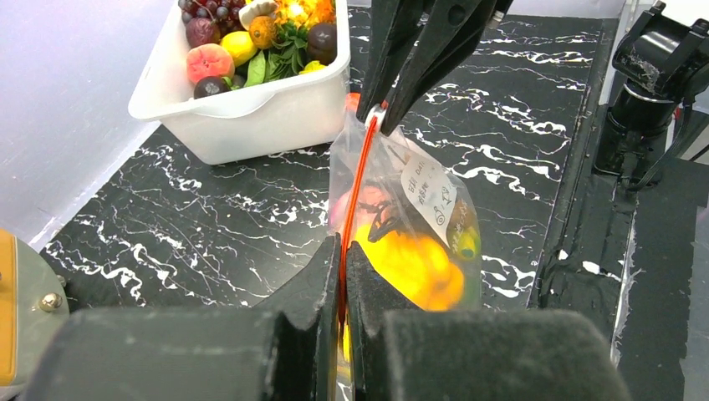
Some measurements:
In this image, is pixel (66, 241) over 87 cm away from the camera? Yes or no? Answer: No.
Estimate the distance between the camera and pixel (186, 175). Report lengths in cm. Answer: Approx. 61.1 cm.
From where the camera stands, is pixel (431, 178) or pixel (447, 93) closer? Answer: Pixel (431, 178).
Can you tell if pixel (197, 39) is more than 100 cm away from the camera? Yes or no? Answer: No.
Please tell me the depth of pixel (287, 269) as seen from the camera. Report lengths in cm. Answer: Approx. 46.7 cm.
How far is pixel (483, 150) from me, looking through this camera? Report lengths in cm. Answer: Approx. 50.4 cm.
